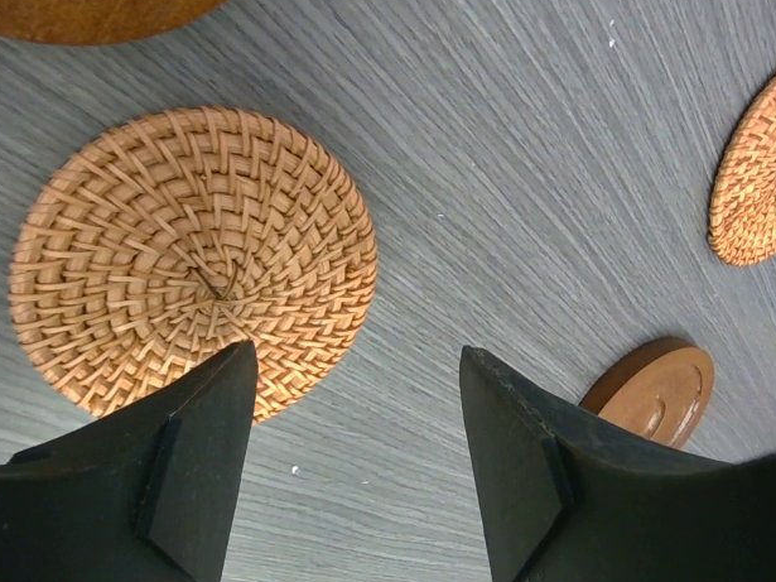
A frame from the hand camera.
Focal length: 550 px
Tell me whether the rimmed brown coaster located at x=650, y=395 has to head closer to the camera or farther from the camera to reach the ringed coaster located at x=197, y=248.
closer
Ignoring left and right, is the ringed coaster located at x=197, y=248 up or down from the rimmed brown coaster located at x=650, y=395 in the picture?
up
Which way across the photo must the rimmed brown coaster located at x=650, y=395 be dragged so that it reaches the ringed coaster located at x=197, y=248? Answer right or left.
left
